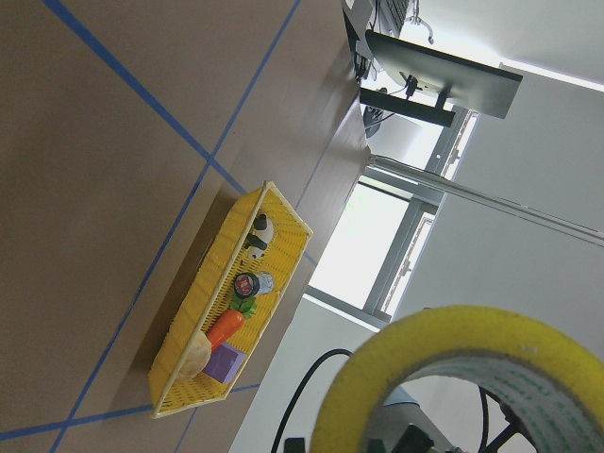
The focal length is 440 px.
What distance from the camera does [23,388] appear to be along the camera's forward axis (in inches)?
18.55

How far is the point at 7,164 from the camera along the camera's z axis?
36.2 centimetres

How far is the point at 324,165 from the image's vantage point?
1050 mm

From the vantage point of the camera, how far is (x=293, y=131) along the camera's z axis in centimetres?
82.7

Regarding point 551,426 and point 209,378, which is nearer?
point 551,426

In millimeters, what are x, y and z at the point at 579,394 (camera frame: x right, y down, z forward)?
(74, 44, 116)

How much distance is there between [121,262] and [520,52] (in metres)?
2.58

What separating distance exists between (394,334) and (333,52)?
818 mm

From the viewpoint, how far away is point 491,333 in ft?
0.40

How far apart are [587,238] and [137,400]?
119.1 centimetres

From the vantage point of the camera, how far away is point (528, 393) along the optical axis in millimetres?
133

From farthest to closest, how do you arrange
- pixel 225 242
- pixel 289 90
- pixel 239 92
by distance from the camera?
1. pixel 289 90
2. pixel 225 242
3. pixel 239 92

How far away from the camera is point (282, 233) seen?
0.93 metres

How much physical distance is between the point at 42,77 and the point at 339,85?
2.219 ft

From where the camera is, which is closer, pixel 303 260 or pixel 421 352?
pixel 421 352

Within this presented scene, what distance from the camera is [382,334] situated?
12.9cm

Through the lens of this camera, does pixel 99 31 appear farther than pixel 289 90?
No

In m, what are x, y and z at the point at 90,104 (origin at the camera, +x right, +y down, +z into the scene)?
(-0.199, -0.117, 0.411)

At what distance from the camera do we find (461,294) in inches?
91.73

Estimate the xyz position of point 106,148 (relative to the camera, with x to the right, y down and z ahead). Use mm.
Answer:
(-200, -82, 448)

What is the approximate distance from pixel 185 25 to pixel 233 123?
0.17 metres

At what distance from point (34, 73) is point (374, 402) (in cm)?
37.4

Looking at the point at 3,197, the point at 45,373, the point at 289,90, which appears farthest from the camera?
the point at 289,90
